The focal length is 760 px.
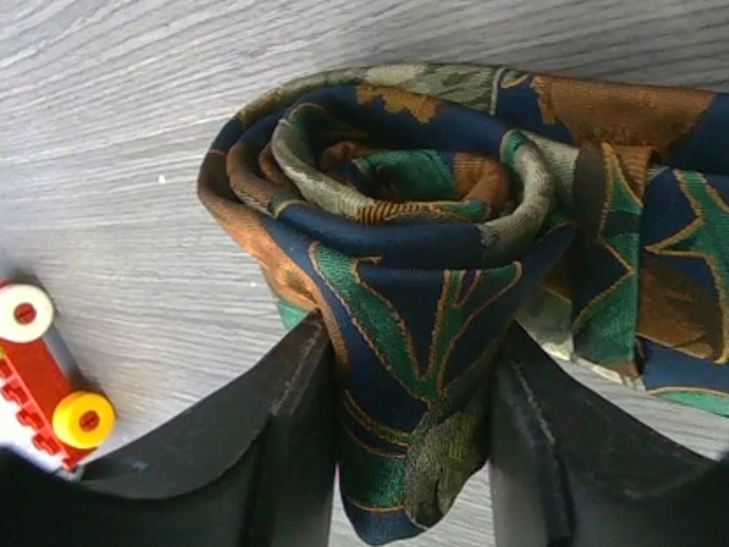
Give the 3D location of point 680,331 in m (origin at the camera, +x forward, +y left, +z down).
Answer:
(0.126, -0.054, 0.010)

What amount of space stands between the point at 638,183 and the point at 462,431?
49 mm

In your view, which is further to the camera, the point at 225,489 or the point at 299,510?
the point at 299,510

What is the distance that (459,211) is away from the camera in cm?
11.4

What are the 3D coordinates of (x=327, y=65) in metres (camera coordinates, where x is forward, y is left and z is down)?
(0.173, 0.008, -0.048)

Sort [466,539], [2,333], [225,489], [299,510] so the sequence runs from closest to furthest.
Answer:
1. [225,489]
2. [299,510]
3. [466,539]
4. [2,333]

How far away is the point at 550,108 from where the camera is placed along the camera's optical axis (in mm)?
130

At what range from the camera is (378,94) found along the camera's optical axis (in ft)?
0.474

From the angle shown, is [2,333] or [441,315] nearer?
[441,315]

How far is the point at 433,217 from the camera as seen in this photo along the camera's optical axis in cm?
11.2

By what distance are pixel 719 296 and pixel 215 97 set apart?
0.142m

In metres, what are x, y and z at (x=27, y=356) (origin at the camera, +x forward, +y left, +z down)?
(0.389, 0.165, 0.040)

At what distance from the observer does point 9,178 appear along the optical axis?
0.338 meters

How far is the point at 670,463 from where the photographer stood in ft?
0.243

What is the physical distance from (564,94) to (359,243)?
4.8cm

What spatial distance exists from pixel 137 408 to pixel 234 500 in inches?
12.97

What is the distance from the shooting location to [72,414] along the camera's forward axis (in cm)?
39.3

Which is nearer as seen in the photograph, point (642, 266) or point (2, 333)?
point (642, 266)

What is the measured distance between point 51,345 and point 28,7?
0.680 feet

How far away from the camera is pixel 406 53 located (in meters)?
0.156

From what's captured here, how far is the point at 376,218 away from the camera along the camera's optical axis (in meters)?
0.114

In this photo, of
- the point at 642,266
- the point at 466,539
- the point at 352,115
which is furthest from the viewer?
the point at 466,539
